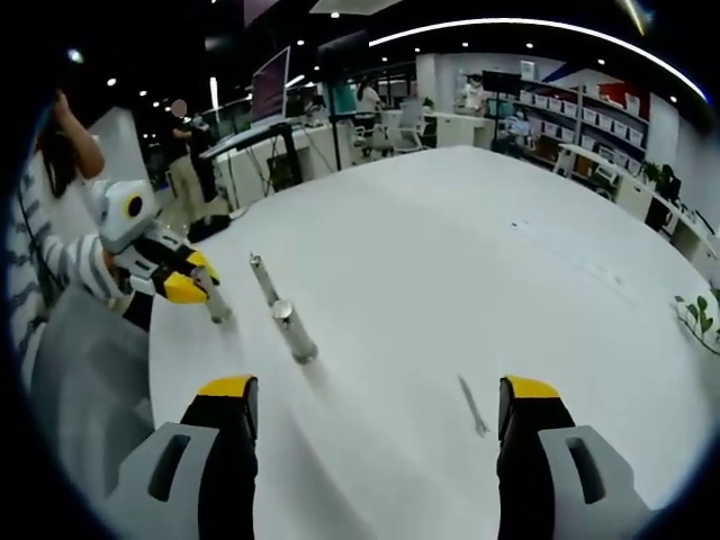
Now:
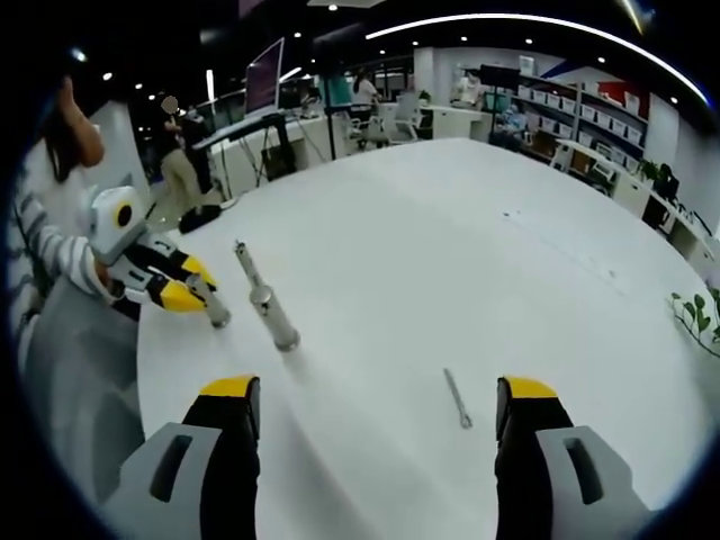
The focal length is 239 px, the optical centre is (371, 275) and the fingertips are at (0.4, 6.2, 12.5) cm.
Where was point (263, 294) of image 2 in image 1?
[284, 309]
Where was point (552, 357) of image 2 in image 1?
[556, 360]
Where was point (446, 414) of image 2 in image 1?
[456, 421]
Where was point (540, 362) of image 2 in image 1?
[545, 366]
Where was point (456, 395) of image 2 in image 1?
[470, 402]
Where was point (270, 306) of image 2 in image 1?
[291, 321]
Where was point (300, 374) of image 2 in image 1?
[318, 385]
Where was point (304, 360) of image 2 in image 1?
[322, 372]
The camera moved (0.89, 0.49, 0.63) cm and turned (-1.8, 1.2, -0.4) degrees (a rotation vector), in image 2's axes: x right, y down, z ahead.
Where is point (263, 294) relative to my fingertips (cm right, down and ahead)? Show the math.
In image 1: (284, 309)
Lens distortion: too large to triangulate
Depth by eye ≈ 16.1 cm
Right of the camera ≈ -7.8 cm
Down from the camera ≈ 1.4 cm
From the fingertips = (right, down, depth) − fingertips = (-7.8, 1.4, 16.1) − (0.4, 6.2, 12.5) = (-8.2, -4.8, 3.6) cm
Between the fingers? no
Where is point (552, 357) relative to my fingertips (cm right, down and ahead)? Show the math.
In image 1: (556, 360)
Lens distortion: too large to triangulate
Depth by eye ≈ 16.7 cm
Right of the camera ≈ 17.1 cm
Down from the camera ≈ 7.7 cm
From the fingertips = (right, down, depth) − fingertips = (17.1, 7.7, 16.7) − (0.4, 6.2, 12.5) = (16.7, 1.5, 4.2) cm
Between the fingers? no
